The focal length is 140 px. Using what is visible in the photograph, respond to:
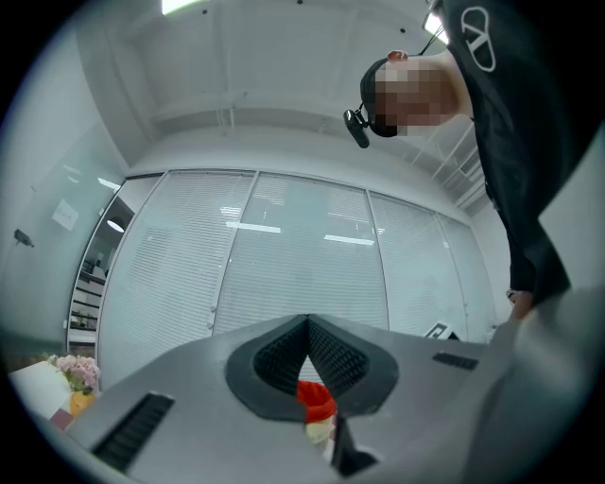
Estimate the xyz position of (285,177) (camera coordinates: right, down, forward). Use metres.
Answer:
(-0.160, -0.580, 1.220)

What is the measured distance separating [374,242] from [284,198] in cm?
79.2

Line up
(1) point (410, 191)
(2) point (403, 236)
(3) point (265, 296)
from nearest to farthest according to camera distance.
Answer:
(3) point (265, 296) < (2) point (403, 236) < (1) point (410, 191)

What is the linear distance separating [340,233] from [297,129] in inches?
68.17

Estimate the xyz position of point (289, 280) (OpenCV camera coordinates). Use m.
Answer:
(-0.076, 0.232, 0.820)

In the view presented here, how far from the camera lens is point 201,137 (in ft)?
4.73

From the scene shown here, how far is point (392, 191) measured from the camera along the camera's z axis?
4.488ft

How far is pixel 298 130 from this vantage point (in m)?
1.72

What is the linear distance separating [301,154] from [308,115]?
74.2 centimetres

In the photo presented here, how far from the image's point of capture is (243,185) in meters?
1.12

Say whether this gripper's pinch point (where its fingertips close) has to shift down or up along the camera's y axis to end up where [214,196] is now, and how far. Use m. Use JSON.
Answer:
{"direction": "up", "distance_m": 0.425}

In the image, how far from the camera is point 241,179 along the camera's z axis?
45.58 inches

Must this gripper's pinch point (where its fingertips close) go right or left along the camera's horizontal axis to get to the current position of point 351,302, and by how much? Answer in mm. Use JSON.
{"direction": "right", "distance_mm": 287}

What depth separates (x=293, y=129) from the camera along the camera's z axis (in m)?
1.72

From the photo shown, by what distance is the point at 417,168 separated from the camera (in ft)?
6.01

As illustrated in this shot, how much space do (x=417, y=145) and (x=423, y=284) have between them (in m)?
2.04

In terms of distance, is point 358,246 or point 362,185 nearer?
point 358,246

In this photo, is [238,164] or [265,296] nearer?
[265,296]

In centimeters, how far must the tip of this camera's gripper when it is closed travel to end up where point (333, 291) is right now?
77.4

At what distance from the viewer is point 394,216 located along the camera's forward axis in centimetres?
120.4

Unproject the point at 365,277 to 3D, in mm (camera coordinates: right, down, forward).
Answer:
(417, 242, 887)

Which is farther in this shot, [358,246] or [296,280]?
[358,246]

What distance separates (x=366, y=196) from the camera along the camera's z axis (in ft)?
4.11

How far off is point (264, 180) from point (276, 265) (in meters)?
0.78

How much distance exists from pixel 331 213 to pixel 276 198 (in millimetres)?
447

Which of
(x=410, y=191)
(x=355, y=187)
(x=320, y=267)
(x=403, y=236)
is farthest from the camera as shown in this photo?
(x=410, y=191)

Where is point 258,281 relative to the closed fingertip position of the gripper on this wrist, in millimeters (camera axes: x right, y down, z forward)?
(-265, 181, 682)
